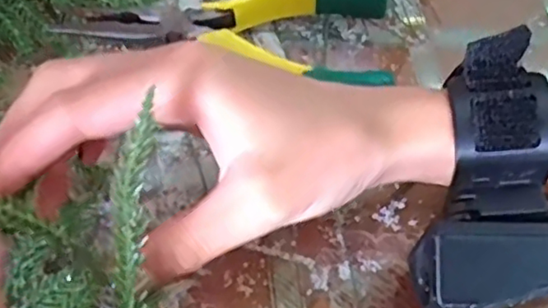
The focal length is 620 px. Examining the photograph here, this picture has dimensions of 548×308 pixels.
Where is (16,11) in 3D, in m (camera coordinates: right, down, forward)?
(-0.126, -0.069, 0.313)

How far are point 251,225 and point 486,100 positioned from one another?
0.298 feet

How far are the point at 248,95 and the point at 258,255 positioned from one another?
0.278ft

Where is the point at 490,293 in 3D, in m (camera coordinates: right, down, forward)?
(0.075, 0.049, 0.213)

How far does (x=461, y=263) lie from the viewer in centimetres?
21.3

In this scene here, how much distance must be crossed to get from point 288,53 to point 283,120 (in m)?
0.124

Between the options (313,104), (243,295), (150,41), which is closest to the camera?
(313,104)

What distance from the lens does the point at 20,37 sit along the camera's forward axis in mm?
308

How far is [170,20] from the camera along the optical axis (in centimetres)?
30.2

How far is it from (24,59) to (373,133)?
0.614ft

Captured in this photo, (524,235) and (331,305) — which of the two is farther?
(331,305)

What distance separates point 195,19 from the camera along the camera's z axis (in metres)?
0.301

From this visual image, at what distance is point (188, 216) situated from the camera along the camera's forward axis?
0.189 m

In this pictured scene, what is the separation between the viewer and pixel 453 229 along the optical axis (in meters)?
0.216

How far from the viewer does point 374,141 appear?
0.202m

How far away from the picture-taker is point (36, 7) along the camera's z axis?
0.315 metres

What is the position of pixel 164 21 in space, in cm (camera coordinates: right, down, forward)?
(-5.2, -6.3, 30.1)

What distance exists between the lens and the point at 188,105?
0.612 feet

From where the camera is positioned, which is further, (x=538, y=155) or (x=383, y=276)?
(x=383, y=276)

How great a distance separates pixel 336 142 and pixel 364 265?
0.072 m

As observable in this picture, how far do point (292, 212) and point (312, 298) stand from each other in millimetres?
70

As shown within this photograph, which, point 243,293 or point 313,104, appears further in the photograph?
point 243,293

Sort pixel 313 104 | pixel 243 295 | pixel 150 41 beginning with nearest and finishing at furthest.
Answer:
pixel 313 104
pixel 243 295
pixel 150 41
